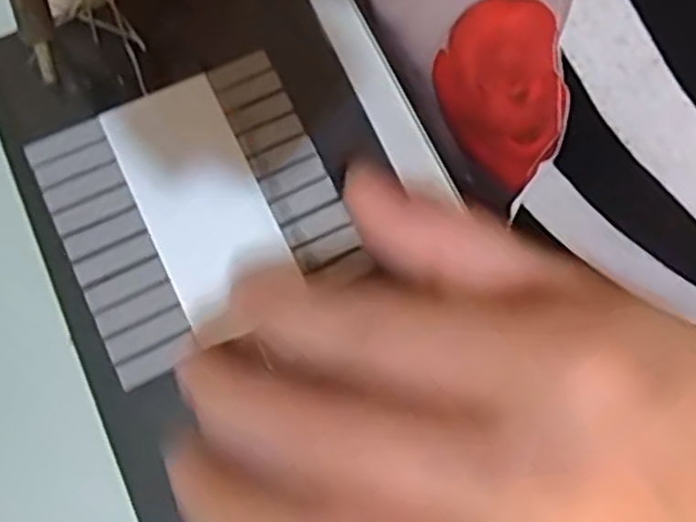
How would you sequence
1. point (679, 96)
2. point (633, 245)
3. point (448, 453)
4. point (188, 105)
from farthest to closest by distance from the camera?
point (188, 105) > point (633, 245) > point (679, 96) > point (448, 453)

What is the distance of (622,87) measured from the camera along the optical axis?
17.9 cm

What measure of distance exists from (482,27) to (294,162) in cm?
6.7

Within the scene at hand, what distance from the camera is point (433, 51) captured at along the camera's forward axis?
0.717 feet

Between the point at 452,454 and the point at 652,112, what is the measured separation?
0.098 m

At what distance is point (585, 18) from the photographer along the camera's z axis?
0.181 m

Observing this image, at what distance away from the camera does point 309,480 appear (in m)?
0.141

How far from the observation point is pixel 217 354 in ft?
0.522

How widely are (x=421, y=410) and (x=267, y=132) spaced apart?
0.369 feet

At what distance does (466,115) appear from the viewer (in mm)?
215

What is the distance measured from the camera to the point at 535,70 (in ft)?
0.633

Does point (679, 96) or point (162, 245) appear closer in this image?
point (679, 96)

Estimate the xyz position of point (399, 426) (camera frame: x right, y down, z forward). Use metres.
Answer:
(0.010, 0.031, 0.139)

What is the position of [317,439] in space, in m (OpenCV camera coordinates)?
(-0.006, 0.034, 0.143)

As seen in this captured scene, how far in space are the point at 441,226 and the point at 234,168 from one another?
0.074 meters

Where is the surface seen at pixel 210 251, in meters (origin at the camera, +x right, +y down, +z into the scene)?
(-0.040, -0.003, 0.213)

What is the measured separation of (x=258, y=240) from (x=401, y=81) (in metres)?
0.070

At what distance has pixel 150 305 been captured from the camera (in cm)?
20.9

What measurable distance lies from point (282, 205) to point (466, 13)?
7.6cm

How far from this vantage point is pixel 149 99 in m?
0.221

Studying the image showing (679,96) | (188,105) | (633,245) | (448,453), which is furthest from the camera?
(188,105)

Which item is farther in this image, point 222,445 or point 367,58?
point 367,58

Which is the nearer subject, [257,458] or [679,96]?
[257,458]
